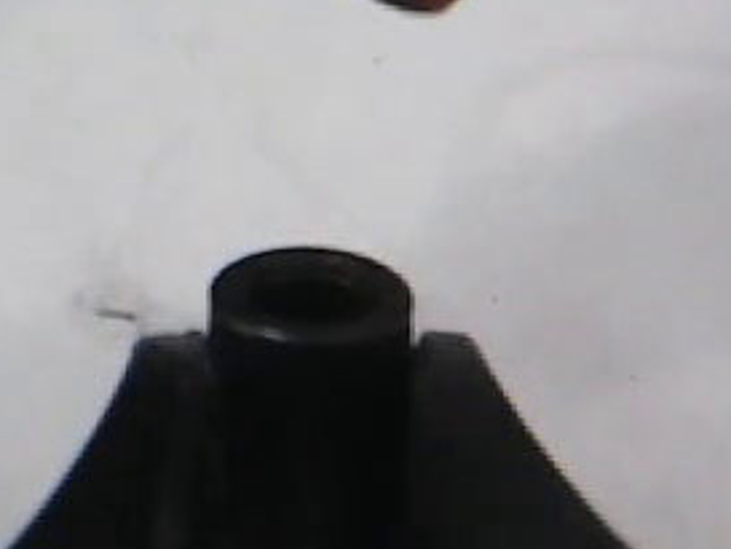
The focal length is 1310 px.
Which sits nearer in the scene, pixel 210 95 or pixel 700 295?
pixel 700 295

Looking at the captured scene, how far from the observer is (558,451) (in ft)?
0.984

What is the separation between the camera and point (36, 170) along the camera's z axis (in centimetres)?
43.3

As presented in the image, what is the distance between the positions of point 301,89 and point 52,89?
105 millimetres

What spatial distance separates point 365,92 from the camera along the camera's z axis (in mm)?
396

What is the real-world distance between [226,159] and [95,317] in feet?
0.206

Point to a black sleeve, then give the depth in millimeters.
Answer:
(301,504), 114 millimeters

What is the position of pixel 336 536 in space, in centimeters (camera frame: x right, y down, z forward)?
(-0.3, 2.2, 11.5)

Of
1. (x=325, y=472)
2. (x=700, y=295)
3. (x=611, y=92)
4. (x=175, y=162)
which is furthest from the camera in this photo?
(x=175, y=162)

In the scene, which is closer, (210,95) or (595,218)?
(595,218)

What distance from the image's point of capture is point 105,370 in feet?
1.196

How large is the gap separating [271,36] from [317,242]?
0.322 ft

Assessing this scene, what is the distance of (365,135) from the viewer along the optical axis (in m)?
0.384

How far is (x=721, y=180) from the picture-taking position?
327 millimetres

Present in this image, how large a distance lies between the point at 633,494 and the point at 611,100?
0.116 meters

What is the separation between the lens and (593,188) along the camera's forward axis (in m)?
0.340

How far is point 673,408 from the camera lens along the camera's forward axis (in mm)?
295

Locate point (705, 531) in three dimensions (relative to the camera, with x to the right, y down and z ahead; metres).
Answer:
(0.067, 0.050, 0.277)
